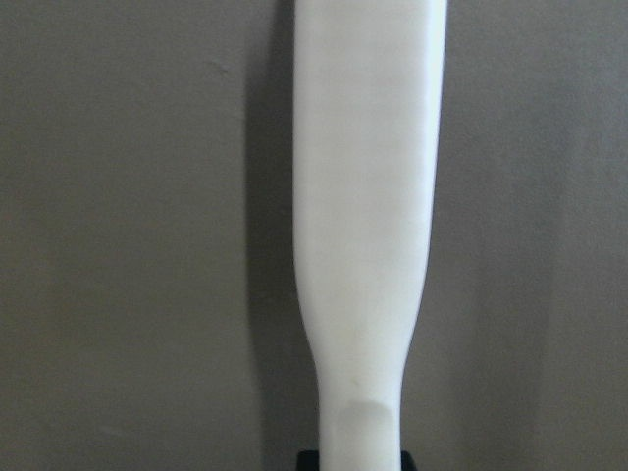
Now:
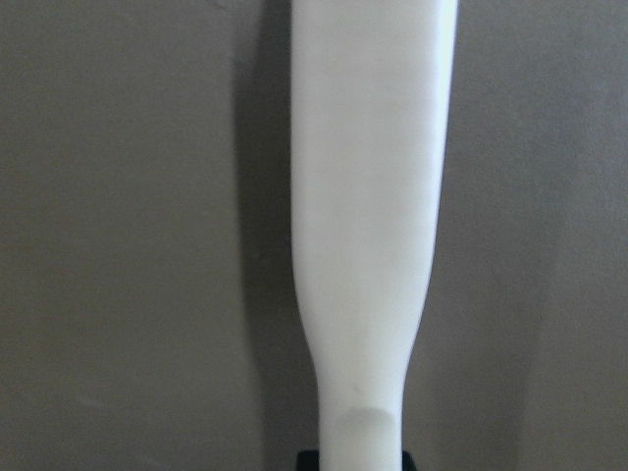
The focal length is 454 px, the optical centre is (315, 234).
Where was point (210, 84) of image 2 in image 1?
[216, 141]
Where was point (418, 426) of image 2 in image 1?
[415, 449]
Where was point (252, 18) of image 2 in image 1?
[254, 80]
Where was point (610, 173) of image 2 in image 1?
[591, 211]
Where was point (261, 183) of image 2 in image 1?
[265, 229]
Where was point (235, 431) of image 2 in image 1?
[245, 455]
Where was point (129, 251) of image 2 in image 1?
[145, 294]
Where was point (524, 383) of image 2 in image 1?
[514, 408]
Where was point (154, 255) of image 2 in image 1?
[168, 297]
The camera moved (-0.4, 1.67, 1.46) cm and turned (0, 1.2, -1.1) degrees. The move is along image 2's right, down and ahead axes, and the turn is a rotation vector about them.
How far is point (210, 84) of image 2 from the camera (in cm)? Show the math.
In image 1: (216, 141)
Lens distortion: small
Without the rotation = (216, 141) rotated by (0, -1.2, 1.1) degrees = (208, 139)
Shift in y = 139 - 84 = 55 px
Pixels from centre = 139 - 234 = -95 px
Depth = (focal length * move down - pixels from centre * move ahead) / shift = (454 * 1.67 - (-95) * 1.46) / 55 = (758.18 - (-138.7)) / 55 = 896.88 / 55 = 16.3 cm
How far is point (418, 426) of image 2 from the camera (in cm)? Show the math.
In image 1: (415, 449)
Lens distortion: small
Without the rotation = (415, 449) rotated by (0, -1.2, 1.1) degrees = (401, 450)
Shift in y = 450 - 426 = 24 px
Pixels from centre = 450 - 234 = 216 px
Depth = (focal length * move down - pixels from centre * move ahead) / shift = (454 * 1.67 - 216 * 1.46) / 24 = (758.18 - 315.36) / 24 = 442.82 / 24 = 18.5 cm
